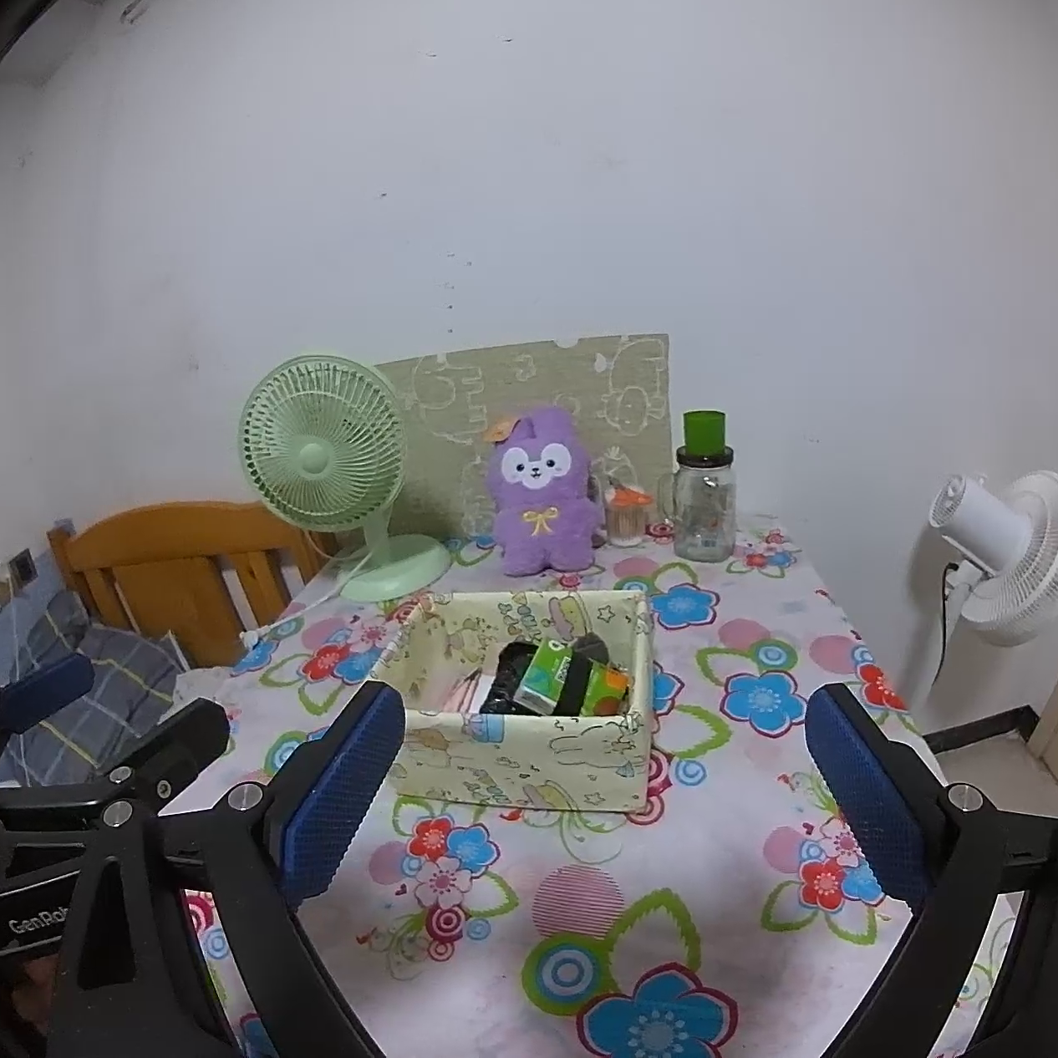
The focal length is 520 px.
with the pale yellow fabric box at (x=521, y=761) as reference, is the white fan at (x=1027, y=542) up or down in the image up
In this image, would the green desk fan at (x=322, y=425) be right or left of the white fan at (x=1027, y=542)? left
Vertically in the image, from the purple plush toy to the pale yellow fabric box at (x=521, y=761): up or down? down
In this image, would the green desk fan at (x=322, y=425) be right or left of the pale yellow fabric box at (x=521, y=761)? left
